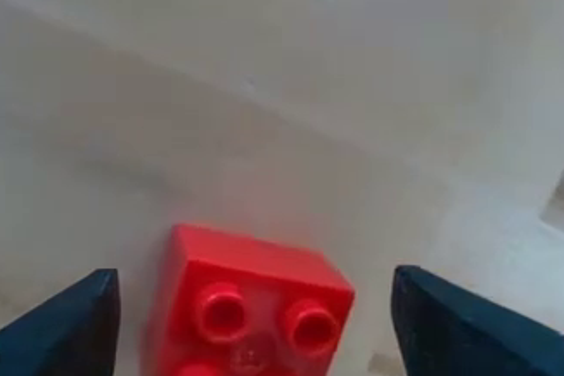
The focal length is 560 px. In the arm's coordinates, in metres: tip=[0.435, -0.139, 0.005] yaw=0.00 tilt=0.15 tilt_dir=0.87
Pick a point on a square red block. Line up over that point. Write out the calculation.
Square red block: at (248, 326)
Where the gripper would land: (263, 290)
Gap right in the image ≈ -0.005 m
Gap up in the image ≈ 0.000 m
Image right, in the arm's axes = (cos(yaw), sin(yaw)) = (cos(0.00), sin(0.00)) = (1.000, 0.000)
Image up, in the arm's axes = (-sin(yaw), cos(yaw)) = (0.000, 1.000)
Move = gap right · image right + gap up · image up = -0.005 · (1.000, 0.000) + 0.000 · (0.000, 1.000) = (-0.005, 0.000) m
Target = tip + move = (0.435, -0.139) + (-0.005, 0.000) = (0.430, -0.139) m
Length of the move = √((-0.005)² + 0.000²) = 0.005 m
Lined up already (within 0.02 m)? 0.005 < 0.02, so yes
